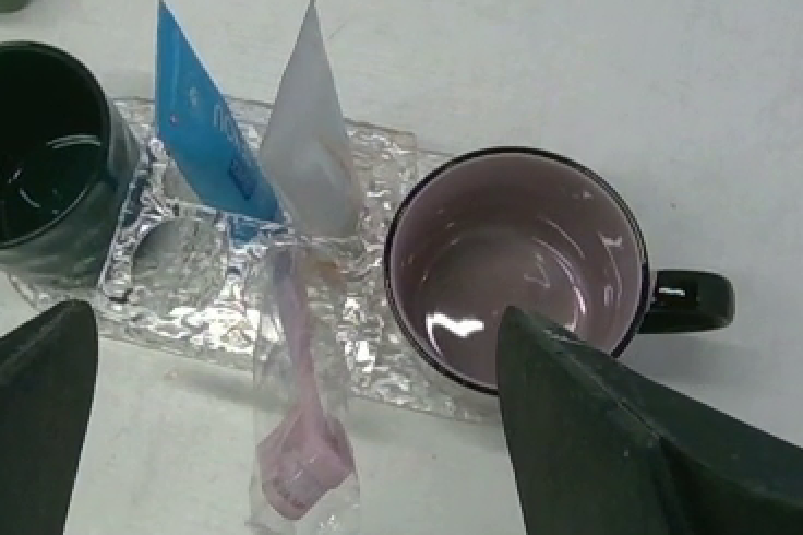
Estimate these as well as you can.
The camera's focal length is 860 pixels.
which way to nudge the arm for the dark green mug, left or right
left
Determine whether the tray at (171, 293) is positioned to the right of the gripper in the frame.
nope
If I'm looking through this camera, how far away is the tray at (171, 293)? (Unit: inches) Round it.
12
